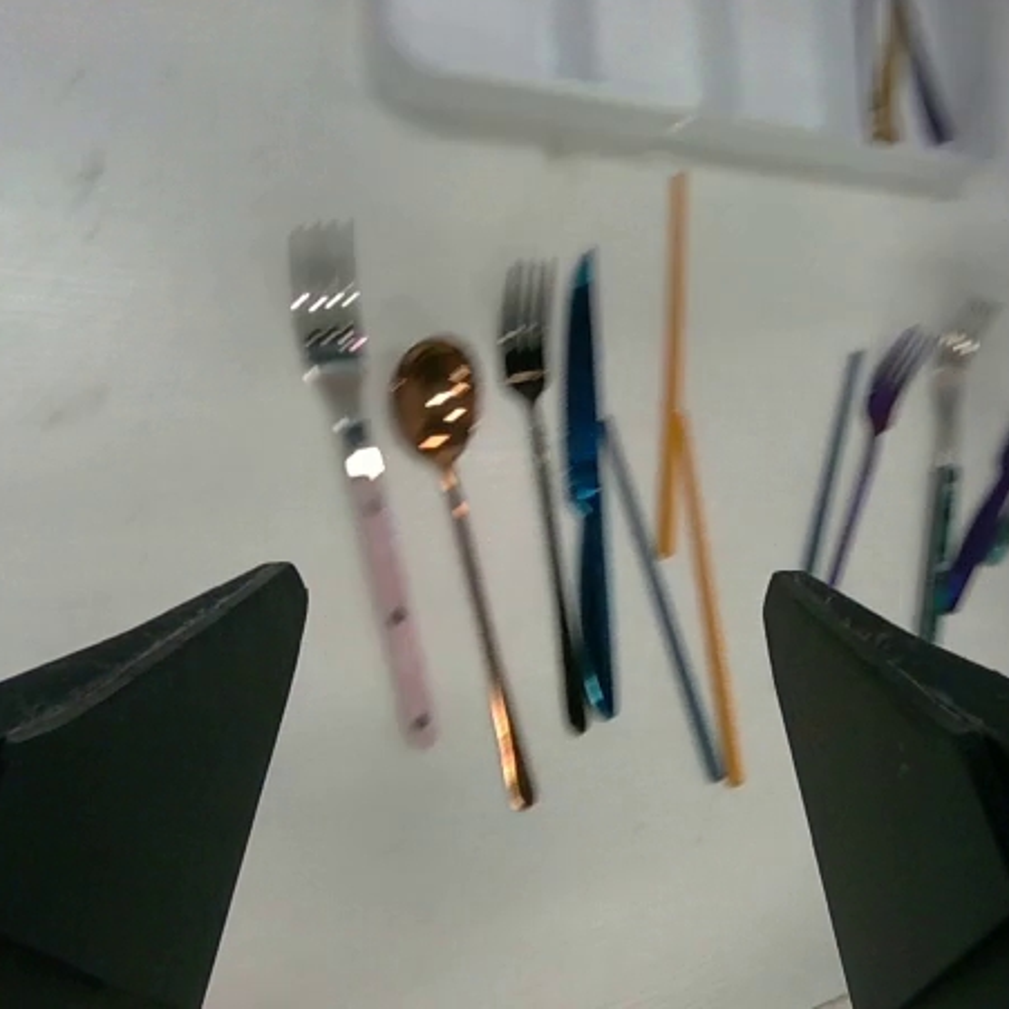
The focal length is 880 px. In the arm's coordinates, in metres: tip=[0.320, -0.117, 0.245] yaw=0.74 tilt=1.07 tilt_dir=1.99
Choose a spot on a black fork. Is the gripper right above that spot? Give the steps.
Black fork: pixel (524, 316)
Spot straight below the gripper: (275, 578)
Error right in the picture ≈ 0.100 m
Error up in the picture ≈ 0.116 m
Picture right, in the arm's axes = (cos(yaw), sin(yaw)) = (cos(0.74), sin(0.74)) = (0.738, 0.674)
Picture up, in the arm's axes = (-sin(yaw), cos(yaw)) = (-0.674, 0.738)
Move = error right × picture right + error up × picture up = 0.100 × (0.738, 0.674) + 0.116 × (-0.674, 0.738) = (-0.004, 0.153) m
New position = tip + move = (0.320, -0.117) + (-0.004, 0.153) = (0.316, 0.036) m
Distance to move = √((-0.004)² + 0.153²) = 0.153 m
Lined up (within 0.02 m)? 0.153 ≥ 0.02, so no
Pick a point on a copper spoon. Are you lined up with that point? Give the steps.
Copper spoon: pixel (435, 381)
Spot straight below the gripper: (275, 578)
Error right in the picture ≈ 0.052 m
Error up in the picture ≈ 0.077 m
Picture right, in the arm's axes = (cos(yaw), sin(yaw)) = (cos(0.74), sin(0.74)) = (0.738, 0.674)
Picture up, in the arm's axes = (-sin(yaw), cos(yaw)) = (-0.674, 0.738)
Move = error right × picture right + error up × picture up = 0.052 × (0.738, 0.674) + 0.077 × (-0.674, 0.738) = (-0.014, 0.092) m
New position = tip + move = (0.320, -0.117) + (-0.014, 0.092) = (0.306, -0.025) m
Distance to move = √((-0.014)² + 0.092²) = 0.093 m
Lined up (within 0.02 m)? 0.093 ≥ 0.02, so no
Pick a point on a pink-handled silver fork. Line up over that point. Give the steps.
Pink-handled silver fork: pixel (321, 249)
Spot straight below the gripper: (275, 578)
Error right in the picture ≈ 0.011 m
Error up in the picture ≈ 0.132 m
Picture right, in the arm's axes = (cos(yaw), sin(yaw)) = (cos(0.74), sin(0.74)) = (0.738, 0.674)
Picture up, in the arm's axes = (-sin(yaw), cos(yaw)) = (-0.674, 0.738)
Move = error right × picture right + error up × picture up = 0.011 × (0.738, 0.674) + 0.132 × (-0.674, 0.738) = (-0.081, 0.105) m
New position = tip + move = (0.320, -0.117) + (-0.081, 0.105) = (0.239, -0.012) m
Distance to move = √((-0.081)² + 0.105²) = 0.133 m
Already lined up (within 0.02 m)? 0.133 ≥ 0.02, so no
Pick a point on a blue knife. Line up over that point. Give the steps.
Blue knife: pixel (585, 415)
Spot straight below the gripper: (275, 578)
Error right in the picture ≈ 0.133 m
Error up in the picture ≈ 0.074 m
Picture right, in the arm's axes = (cos(yaw), sin(yaw)) = (cos(0.74), sin(0.74)) = (0.738, 0.674)
Picture up, in the arm's axes = (-sin(yaw), cos(yaw)) = (-0.674, 0.738)
Move = error right × picture right + error up × picture up = 0.133 × (0.738, 0.674) + 0.074 × (-0.674, 0.738) = (0.048, 0.144) m
New position = tip + move = (0.320, -0.117) + (0.048, 0.144) = (0.368, 0.027) m
Distance to move = √(0.048² + 0.144²) = 0.152 m
Already lined up (within 0.02 m)? 0.152 ≥ 0.02, so no
